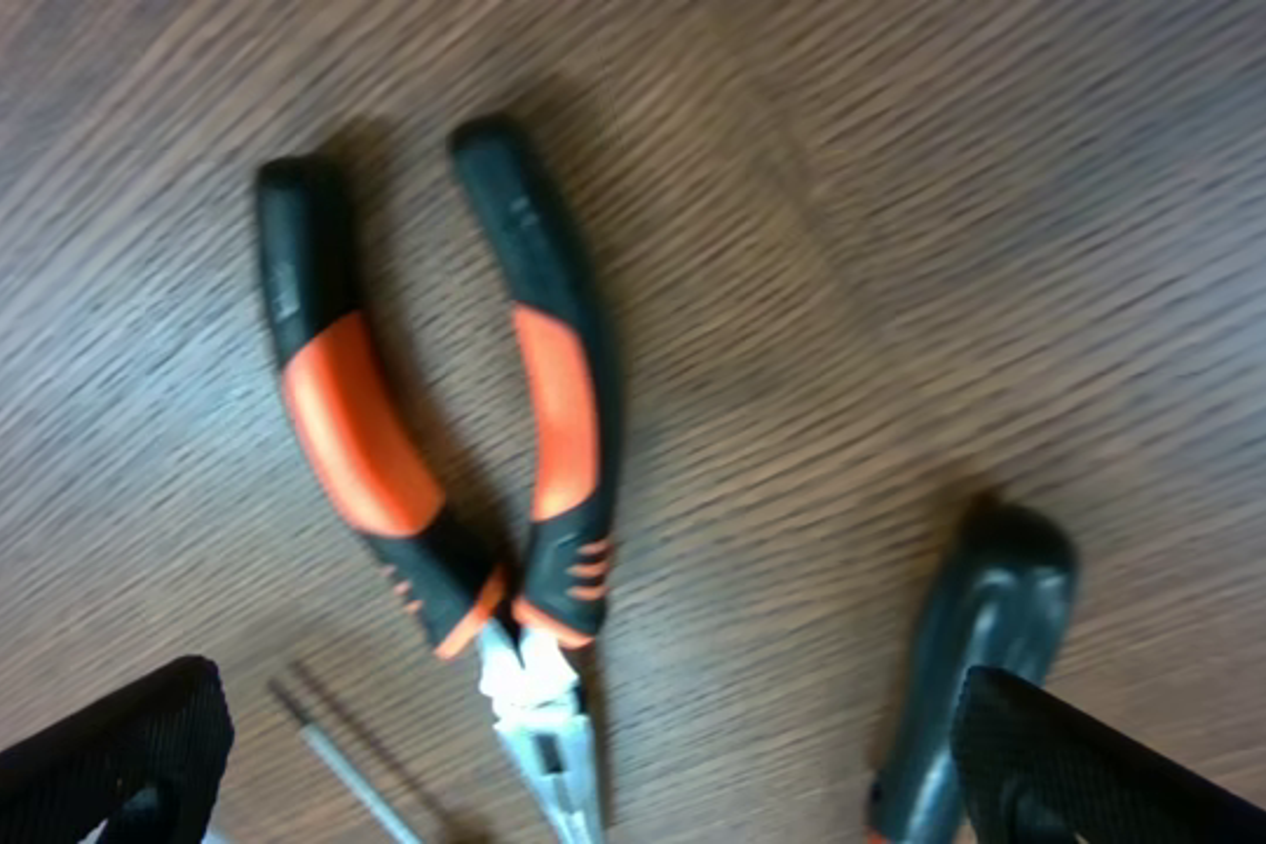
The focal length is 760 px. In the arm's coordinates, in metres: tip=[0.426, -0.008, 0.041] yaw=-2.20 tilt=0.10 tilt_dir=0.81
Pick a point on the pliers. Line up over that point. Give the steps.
Pliers: pixel (535, 620)
Going straight down, the gripper lands at: (611, 534)
Offset right in the image ≈ -0.013 m
Offset up in the image ≈ -0.018 m
Image right, in the arm's axes = (cos(yaw), sin(yaw)) = (cos(-2.20), sin(-2.20)) = (-0.589, -0.808)
Image up, in the arm's axes = (-sin(yaw), cos(yaw)) = (0.808, -0.589)
Move = offset right × image right + offset up × image up = -0.013 × (-0.589, -0.808) + (-0.018) × (0.808, -0.589) = (-0.007, 0.021) m
Target = tip + move = (0.426, -0.008) + (-0.007, 0.021) = (0.419, 0.013) m
Distance to move = √((-0.007)² + 0.021²) = 0.022 m
Already lined up (within 0.02 m)? 0.022 ≥ 0.02, so no
